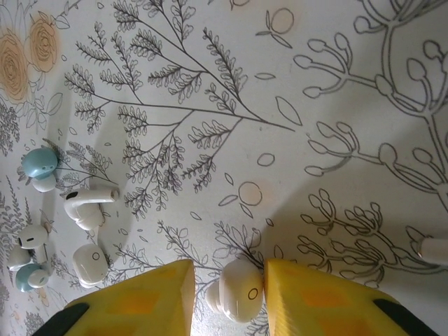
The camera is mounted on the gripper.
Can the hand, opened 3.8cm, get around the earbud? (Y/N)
Y
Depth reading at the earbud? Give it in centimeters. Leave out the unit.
9.1
